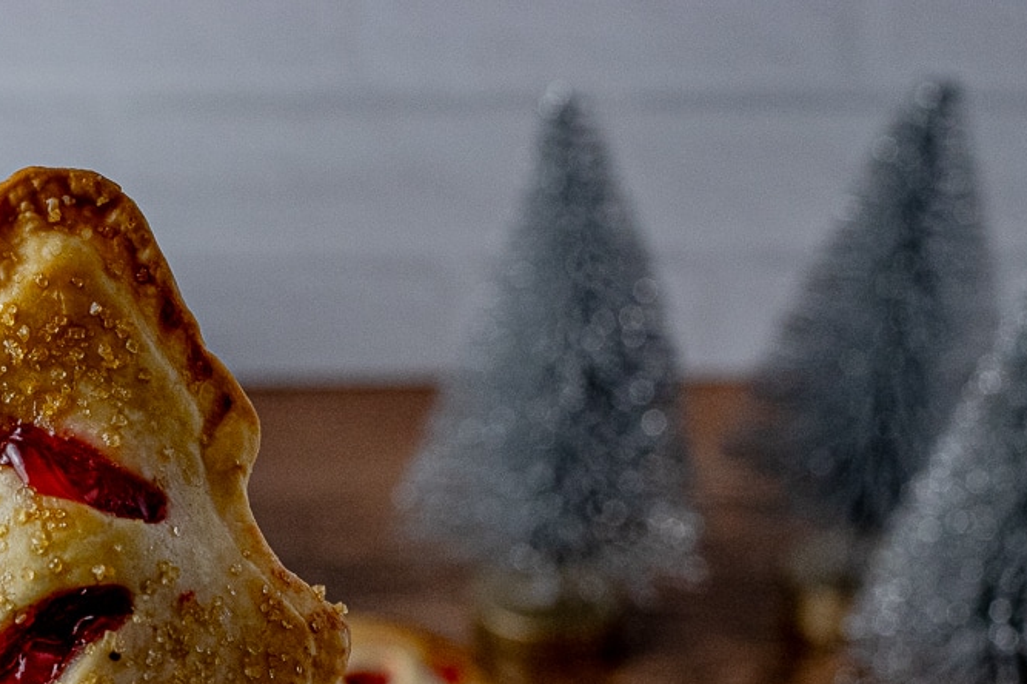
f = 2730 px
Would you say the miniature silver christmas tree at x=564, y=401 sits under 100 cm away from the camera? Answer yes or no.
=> yes
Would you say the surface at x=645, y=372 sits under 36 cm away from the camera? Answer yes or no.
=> no
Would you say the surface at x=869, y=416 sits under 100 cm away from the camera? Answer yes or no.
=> yes
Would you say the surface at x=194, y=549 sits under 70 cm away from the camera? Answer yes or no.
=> yes
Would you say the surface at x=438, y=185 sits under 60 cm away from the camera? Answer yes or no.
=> no
